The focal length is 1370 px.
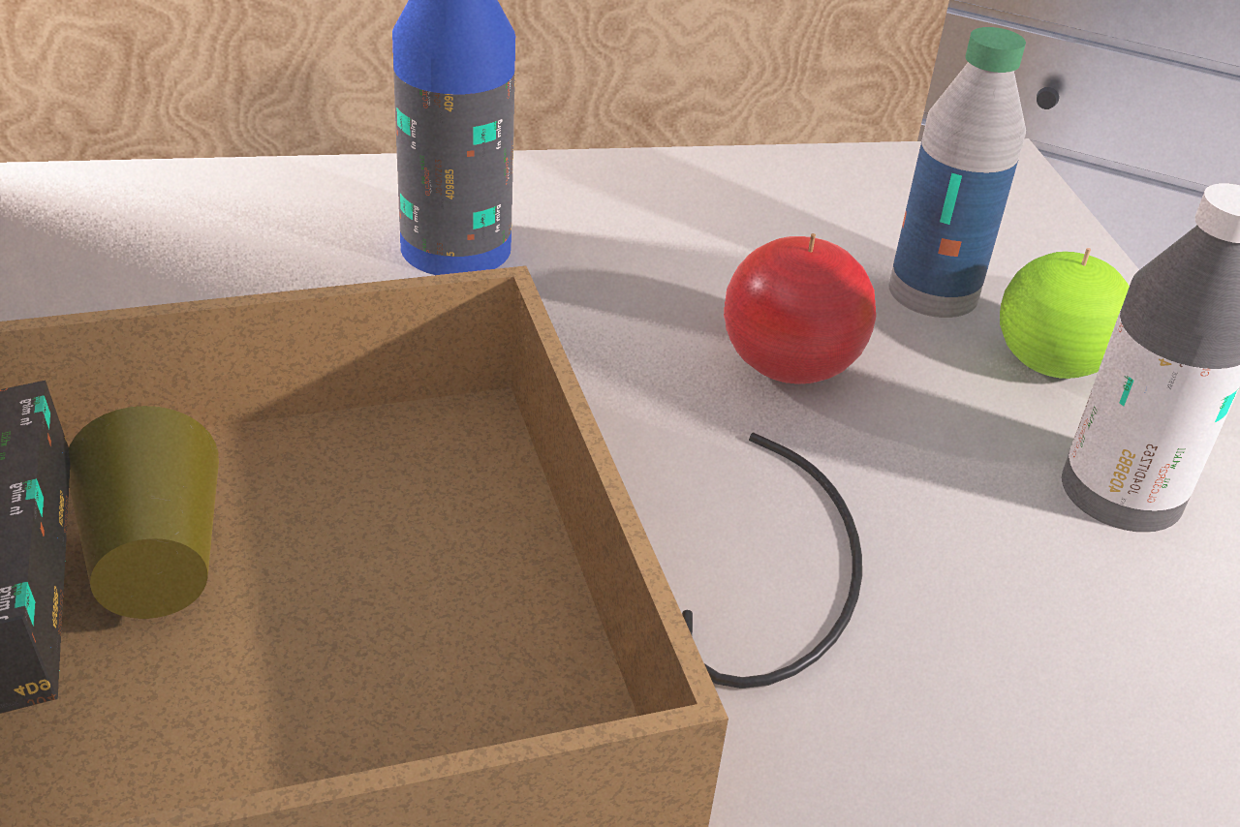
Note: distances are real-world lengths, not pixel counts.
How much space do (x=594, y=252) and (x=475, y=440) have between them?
20.1cm

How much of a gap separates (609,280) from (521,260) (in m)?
0.06

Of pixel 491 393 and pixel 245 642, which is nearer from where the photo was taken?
pixel 245 642

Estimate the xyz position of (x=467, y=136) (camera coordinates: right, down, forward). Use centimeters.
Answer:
(-8.6, -15.6, 76.9)

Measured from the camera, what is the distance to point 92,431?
1.969 ft

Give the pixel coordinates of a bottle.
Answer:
(1163, 378)

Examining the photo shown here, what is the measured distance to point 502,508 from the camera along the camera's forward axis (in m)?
0.67

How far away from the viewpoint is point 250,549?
0.64 meters

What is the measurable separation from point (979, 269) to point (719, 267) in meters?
0.16

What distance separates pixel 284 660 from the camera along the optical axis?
58.5 cm

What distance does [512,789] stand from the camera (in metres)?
0.47

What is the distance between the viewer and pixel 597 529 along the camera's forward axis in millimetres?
599

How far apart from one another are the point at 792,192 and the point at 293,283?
1.133ft

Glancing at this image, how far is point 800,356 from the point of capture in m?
0.73

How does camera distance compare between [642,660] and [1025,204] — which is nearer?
[642,660]

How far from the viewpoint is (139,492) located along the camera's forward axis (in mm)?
573

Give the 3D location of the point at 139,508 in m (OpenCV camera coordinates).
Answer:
(-0.199, 0.040, 0.567)

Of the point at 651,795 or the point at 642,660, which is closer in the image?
the point at 651,795
